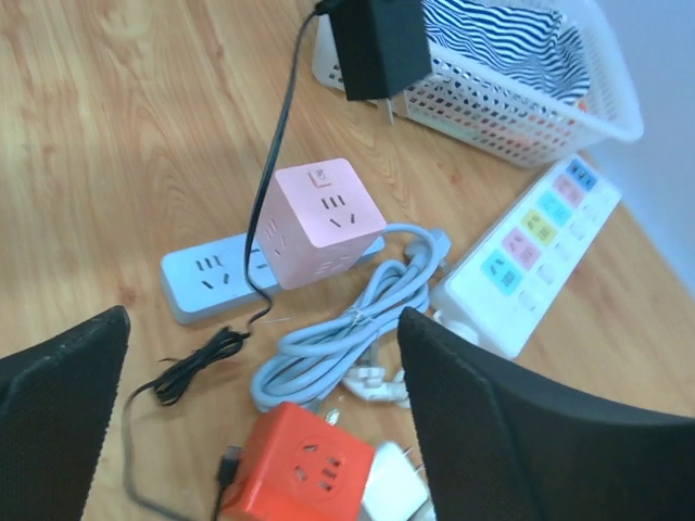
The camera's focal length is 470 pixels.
Q: Using a camera frame where z increases straight out from the lens, is the z value of the pink cube @ [320, 219] smaller than that of the black plug @ [378, 26]? Format: JSON
A: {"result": "no"}
Q: If you slide a card upward over the picture from the bottom, which of the pink cube @ [320, 219] or the black plug @ [378, 26] disappears sooner? Format: JSON
A: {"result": "the pink cube"}
